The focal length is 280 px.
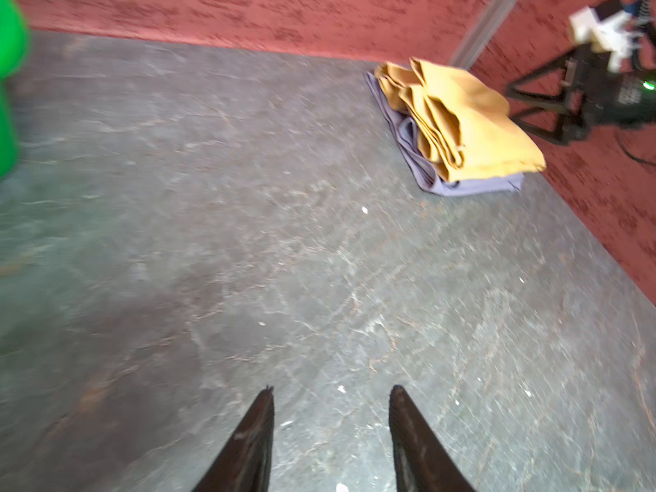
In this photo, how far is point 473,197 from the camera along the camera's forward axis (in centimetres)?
42.2

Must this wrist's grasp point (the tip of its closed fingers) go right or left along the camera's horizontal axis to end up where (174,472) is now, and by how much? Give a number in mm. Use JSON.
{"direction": "left", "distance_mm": 93}

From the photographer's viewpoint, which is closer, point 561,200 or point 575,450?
point 575,450

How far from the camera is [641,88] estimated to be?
30.5 centimetres

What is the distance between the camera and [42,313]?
181 millimetres

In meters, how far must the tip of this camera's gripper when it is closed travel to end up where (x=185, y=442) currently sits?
0.137

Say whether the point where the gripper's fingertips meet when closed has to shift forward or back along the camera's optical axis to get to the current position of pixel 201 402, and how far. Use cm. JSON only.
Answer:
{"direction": "forward", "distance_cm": 9.2}

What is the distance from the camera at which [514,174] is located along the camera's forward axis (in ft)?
1.420

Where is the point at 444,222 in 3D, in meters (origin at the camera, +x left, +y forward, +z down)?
(-0.156, 0.368, -0.029)

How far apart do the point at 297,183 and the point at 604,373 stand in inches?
17.18

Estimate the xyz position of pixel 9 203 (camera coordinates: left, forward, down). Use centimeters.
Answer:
(23.1, 20.3, -2.9)

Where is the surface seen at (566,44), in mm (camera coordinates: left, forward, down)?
(-463, 526, -366)

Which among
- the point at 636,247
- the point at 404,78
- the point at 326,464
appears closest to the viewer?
the point at 326,464

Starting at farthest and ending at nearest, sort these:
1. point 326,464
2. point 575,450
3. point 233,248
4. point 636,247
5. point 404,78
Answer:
point 636,247
point 404,78
point 575,450
point 233,248
point 326,464

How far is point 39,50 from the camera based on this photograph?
10.79 inches

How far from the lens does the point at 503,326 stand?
0.317 metres

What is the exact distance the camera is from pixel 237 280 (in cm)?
23.5

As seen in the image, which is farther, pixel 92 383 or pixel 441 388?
pixel 441 388

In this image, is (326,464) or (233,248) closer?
(326,464)

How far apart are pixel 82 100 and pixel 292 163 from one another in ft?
0.669

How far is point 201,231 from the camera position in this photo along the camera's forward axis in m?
0.244

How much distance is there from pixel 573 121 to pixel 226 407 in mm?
503

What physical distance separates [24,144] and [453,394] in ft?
1.367

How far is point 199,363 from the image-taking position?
198 mm

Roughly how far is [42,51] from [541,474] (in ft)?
1.977

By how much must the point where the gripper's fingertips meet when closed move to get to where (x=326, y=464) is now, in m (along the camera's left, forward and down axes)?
(0.002, 0.100, 0.094)
